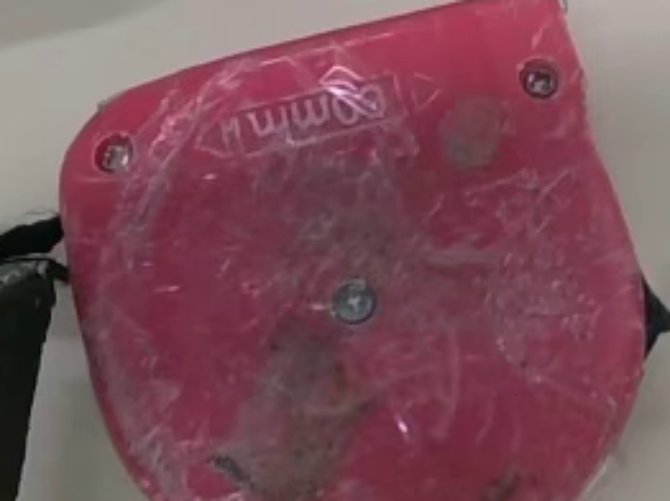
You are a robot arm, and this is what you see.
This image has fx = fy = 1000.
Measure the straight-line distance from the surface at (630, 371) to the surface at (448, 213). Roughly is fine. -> About 2 centimeters.
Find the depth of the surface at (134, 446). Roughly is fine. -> About 10 centimeters.
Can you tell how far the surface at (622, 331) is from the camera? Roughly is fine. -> About 10 centimeters.
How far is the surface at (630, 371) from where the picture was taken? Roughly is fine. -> About 10 centimeters.
